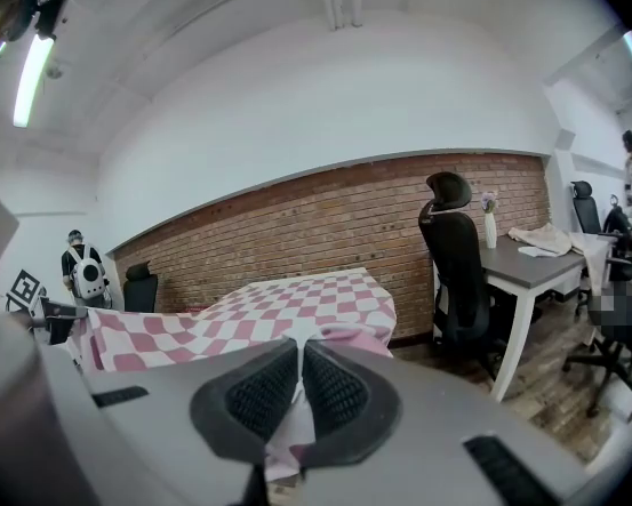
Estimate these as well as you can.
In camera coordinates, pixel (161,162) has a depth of 106.9 centimetres.
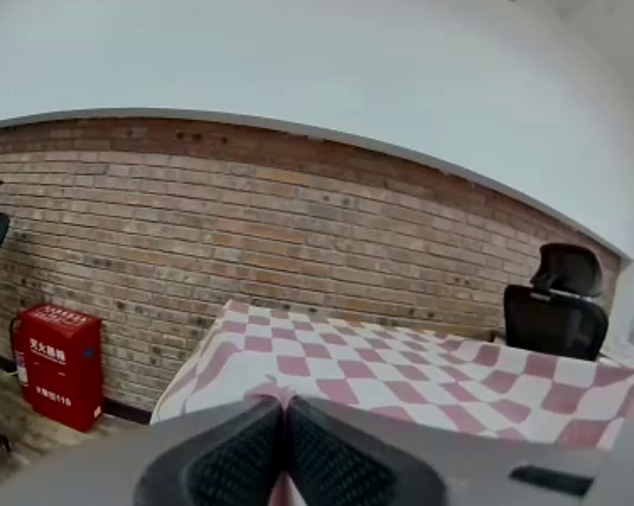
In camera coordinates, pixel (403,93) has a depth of 92.2 centimetres.
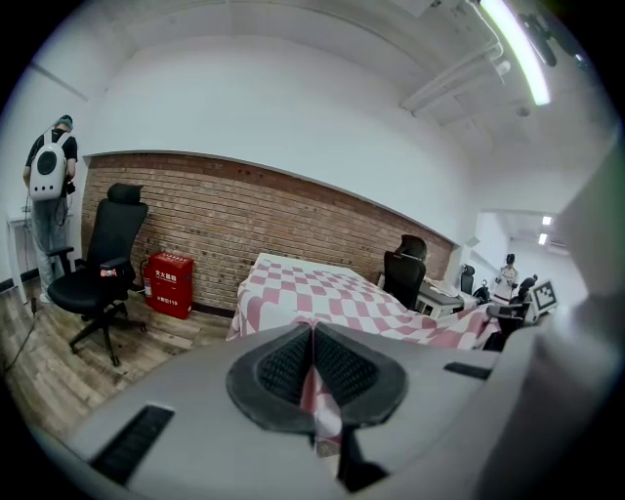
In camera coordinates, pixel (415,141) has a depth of 93.0 centimetres.
